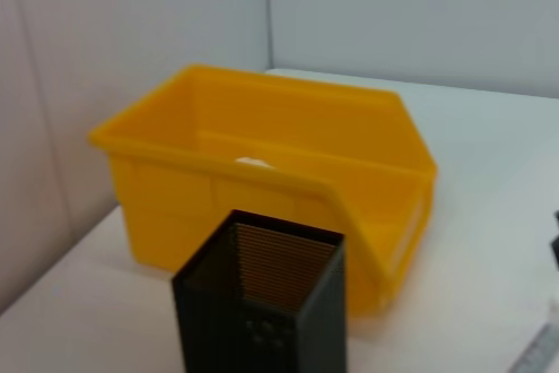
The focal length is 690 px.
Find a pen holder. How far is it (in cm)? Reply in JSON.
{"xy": [261, 292], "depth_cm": 41.6}
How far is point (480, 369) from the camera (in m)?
0.426
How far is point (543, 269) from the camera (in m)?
0.505
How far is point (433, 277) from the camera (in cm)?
50.3
